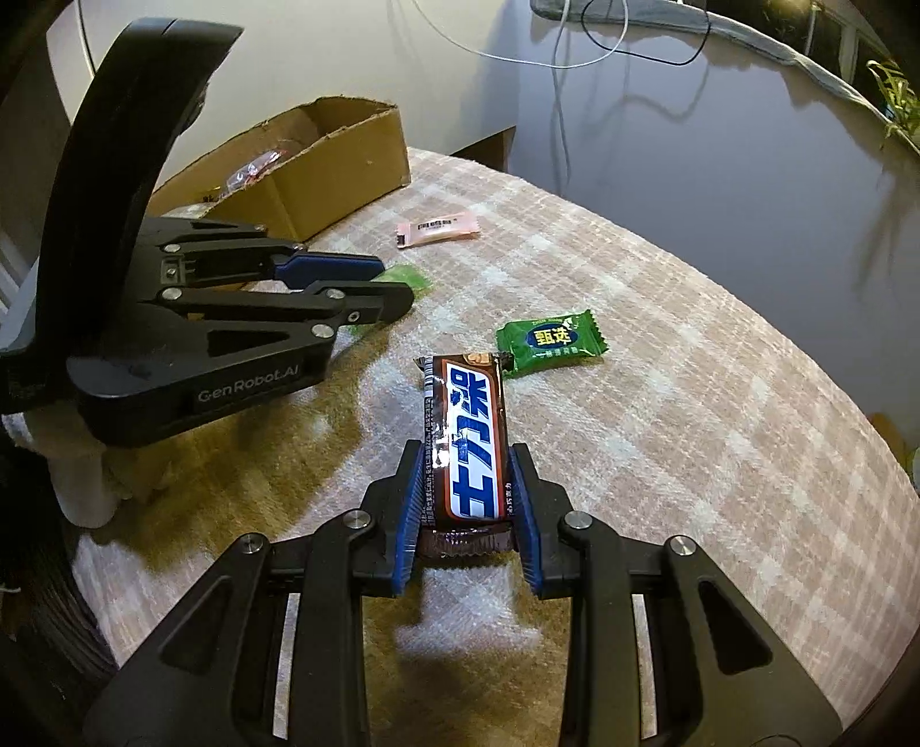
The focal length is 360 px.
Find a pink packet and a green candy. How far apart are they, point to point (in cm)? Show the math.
Pink packet: at (439, 230), depth ~ 19.7 cm
Green candy: at (549, 343), depth ~ 14.7 cm
Difference in the image plane ~ 8.6 cm
Depth difference = 19.7 - 14.7 = 5.0 cm
Straight-line distance = sqrt(difference in the image plane**2 + depth difference**2) = sqrt(8.6**2 + 5.0**2) = 9.9 cm
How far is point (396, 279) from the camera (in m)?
0.179
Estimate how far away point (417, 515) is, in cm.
9.4
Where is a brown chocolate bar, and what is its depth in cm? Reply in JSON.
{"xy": [467, 443], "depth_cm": 11.1}
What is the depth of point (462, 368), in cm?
12.6
